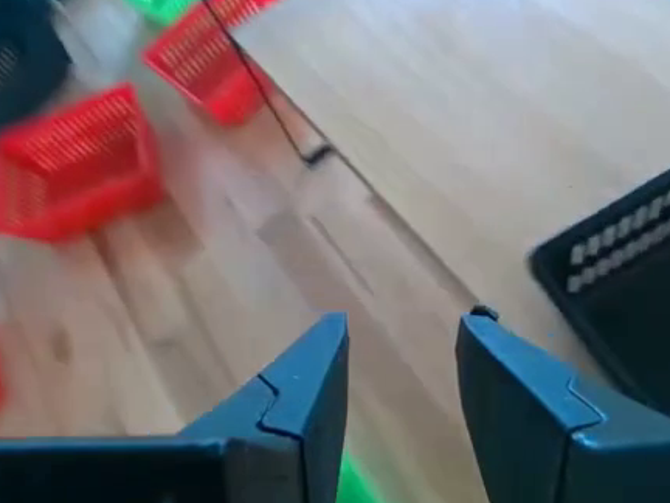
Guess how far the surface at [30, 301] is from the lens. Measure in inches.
The depth is 19 inches.
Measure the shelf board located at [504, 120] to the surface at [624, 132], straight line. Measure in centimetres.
6 centimetres or so.
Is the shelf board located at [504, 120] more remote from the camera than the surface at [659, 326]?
Yes.
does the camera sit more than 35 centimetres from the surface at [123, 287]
Yes.
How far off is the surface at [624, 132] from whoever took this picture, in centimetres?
24 centimetres from the camera.
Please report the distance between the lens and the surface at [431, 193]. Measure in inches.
Roughly 10 inches from the viewpoint.
